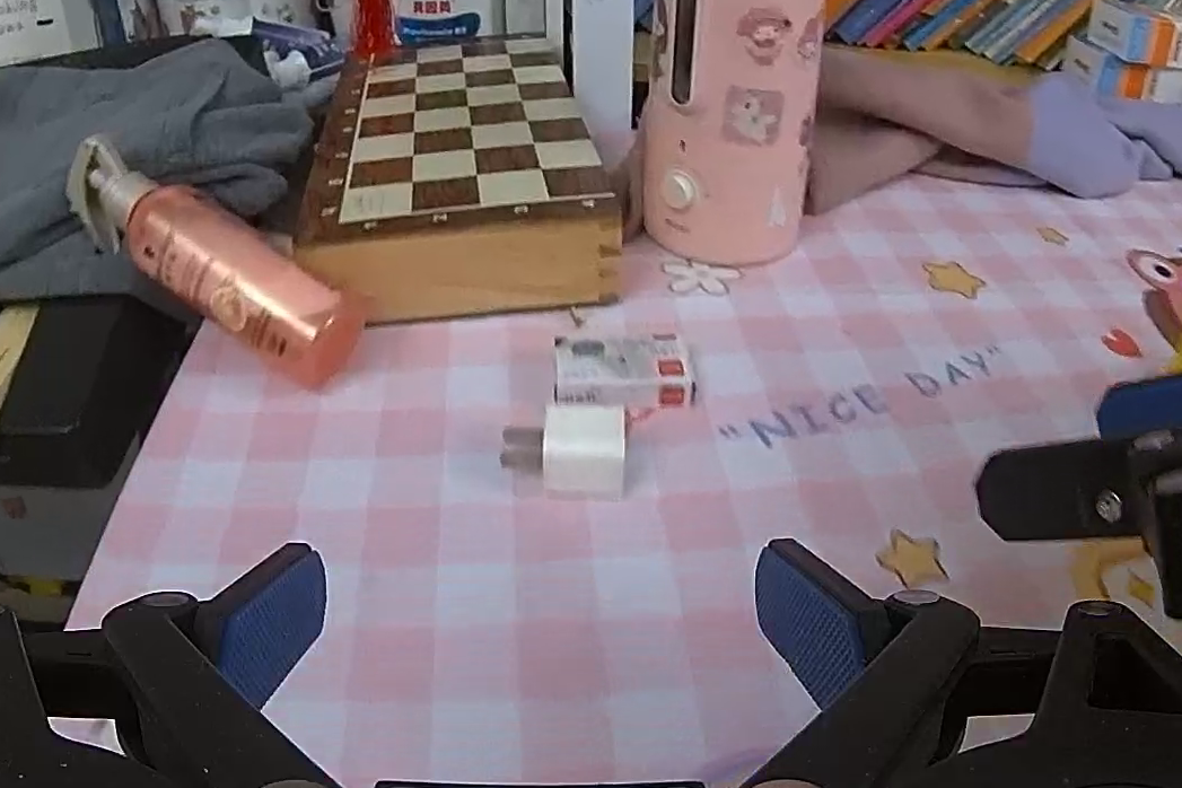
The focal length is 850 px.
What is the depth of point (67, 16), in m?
0.561
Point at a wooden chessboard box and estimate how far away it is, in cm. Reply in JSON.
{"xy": [461, 182], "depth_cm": 39.1}
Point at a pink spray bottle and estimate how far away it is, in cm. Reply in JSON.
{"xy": [226, 273], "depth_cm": 32.7}
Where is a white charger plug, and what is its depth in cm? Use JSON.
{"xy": [580, 451], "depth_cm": 28.6}
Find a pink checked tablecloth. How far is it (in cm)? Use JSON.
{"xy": [427, 588], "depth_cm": 26.9}
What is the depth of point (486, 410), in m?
0.338
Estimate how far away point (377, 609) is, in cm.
26.2
